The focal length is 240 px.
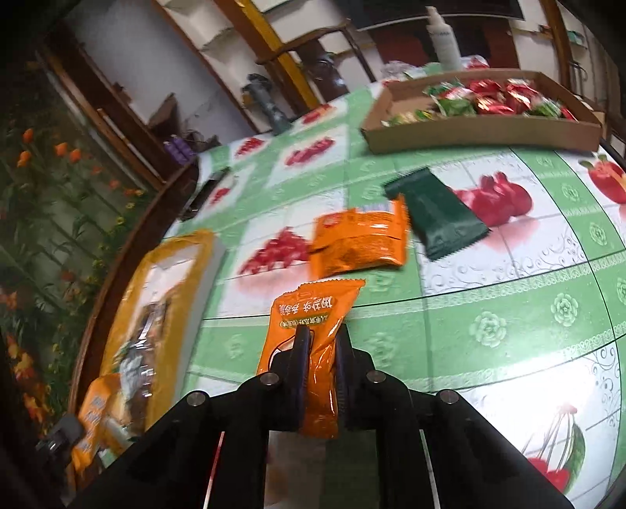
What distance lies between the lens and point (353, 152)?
290 millimetres

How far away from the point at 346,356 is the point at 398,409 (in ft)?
0.109

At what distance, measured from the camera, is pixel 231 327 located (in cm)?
20.9

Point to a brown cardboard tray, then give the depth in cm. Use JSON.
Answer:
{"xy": [470, 133], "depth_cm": 18.4}

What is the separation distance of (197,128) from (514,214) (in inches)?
77.06

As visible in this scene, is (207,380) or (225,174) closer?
(207,380)

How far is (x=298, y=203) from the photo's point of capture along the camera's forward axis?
10.70 inches

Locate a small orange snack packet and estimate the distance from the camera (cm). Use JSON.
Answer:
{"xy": [313, 313], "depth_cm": 12.5}

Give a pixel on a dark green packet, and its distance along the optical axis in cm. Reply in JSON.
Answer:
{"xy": [438, 212], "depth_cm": 16.4}

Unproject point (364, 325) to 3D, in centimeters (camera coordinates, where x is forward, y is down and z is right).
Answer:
(15.3, 3.7, 2.9)

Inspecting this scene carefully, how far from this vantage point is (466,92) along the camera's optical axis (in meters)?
0.222

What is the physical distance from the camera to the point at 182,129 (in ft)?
4.598

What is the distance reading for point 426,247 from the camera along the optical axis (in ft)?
0.520

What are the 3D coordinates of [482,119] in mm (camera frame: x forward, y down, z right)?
(161, -147, 160)

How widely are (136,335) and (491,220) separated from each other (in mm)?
413

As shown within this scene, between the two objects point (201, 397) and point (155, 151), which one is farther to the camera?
point (155, 151)

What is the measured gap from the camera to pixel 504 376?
0.303 ft

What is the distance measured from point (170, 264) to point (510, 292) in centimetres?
42.3

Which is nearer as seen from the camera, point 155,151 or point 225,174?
point 225,174

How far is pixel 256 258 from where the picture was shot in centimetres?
25.0
